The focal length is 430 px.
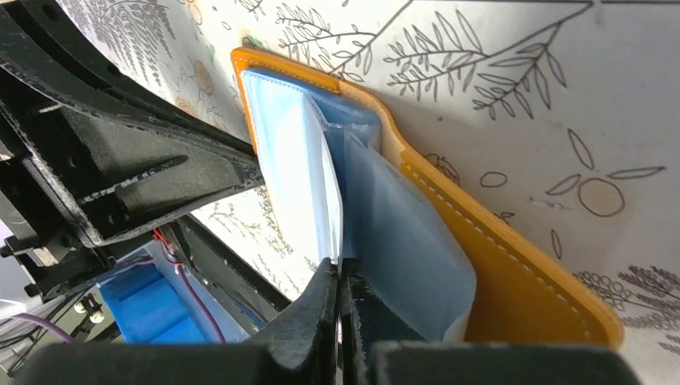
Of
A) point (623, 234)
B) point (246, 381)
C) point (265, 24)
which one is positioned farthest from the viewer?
point (265, 24)

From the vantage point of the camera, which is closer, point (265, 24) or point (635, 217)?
point (635, 217)

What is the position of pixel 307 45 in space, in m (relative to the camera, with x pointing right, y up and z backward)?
(-0.010, 0.047, -0.141)

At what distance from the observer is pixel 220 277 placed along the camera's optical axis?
43.3 cm

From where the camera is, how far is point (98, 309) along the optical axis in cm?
137.1

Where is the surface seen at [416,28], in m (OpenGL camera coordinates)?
(0.018, 0.039, -0.105)

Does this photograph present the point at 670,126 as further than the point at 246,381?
Yes

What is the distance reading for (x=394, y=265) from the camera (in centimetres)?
13.3

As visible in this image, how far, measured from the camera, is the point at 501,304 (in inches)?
4.69

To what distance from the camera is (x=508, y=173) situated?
10.5cm

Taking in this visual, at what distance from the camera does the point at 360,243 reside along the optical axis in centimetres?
14.1

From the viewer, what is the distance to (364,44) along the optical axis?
121 millimetres

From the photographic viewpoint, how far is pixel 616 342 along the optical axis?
0.100 m

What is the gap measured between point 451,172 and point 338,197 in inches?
1.34

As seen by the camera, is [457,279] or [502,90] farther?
[457,279]

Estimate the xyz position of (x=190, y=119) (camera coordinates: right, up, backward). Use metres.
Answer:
(-0.066, 0.032, -0.192)

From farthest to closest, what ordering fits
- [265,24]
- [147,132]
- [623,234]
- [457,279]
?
1. [147,132]
2. [265,24]
3. [457,279]
4. [623,234]

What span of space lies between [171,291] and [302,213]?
0.754 metres

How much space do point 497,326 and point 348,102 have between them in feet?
0.263

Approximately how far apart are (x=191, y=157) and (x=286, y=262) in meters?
0.098

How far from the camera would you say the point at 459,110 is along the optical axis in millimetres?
107

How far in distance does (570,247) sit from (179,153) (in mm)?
156

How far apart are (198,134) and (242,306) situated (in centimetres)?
26.9
